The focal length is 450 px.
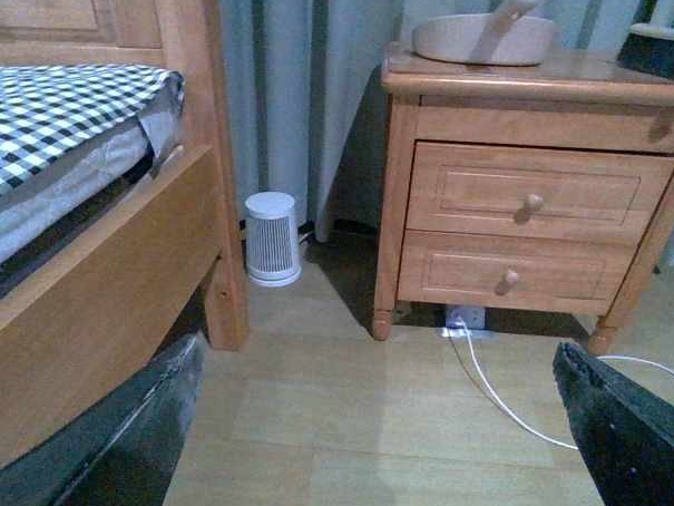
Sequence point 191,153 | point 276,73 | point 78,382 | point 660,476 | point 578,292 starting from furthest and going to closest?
1. point 276,73
2. point 578,292
3. point 191,153
4. point 78,382
5. point 660,476

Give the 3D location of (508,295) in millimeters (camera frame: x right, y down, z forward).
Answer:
(307, 77, 793)

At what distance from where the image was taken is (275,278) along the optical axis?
3.425 ft

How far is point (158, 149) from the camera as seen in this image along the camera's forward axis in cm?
53.6

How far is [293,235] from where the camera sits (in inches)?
40.50

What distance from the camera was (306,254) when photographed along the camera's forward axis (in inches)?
46.58

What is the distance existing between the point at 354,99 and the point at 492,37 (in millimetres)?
405

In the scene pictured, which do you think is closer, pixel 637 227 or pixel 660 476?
pixel 660 476

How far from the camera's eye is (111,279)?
39.2 centimetres

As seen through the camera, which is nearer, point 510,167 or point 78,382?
point 78,382

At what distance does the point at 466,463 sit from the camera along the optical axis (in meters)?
0.67

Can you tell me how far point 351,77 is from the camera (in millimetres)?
989

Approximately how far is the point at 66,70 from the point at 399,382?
2.270 ft

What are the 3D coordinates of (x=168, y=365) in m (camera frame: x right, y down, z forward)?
(-0.033, 0.022, 0.087)

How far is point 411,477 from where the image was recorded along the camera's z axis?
0.65 meters

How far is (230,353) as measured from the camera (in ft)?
2.82

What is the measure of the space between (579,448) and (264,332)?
0.86 m

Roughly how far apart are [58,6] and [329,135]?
1.872 ft

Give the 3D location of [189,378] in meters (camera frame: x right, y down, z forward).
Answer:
(-0.030, 0.026, 0.091)

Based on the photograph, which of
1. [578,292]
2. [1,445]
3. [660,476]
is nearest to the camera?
[660,476]

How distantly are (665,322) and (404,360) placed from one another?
24.07 inches

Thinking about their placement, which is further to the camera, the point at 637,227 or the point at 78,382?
the point at 637,227

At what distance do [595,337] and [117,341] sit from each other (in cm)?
82.1
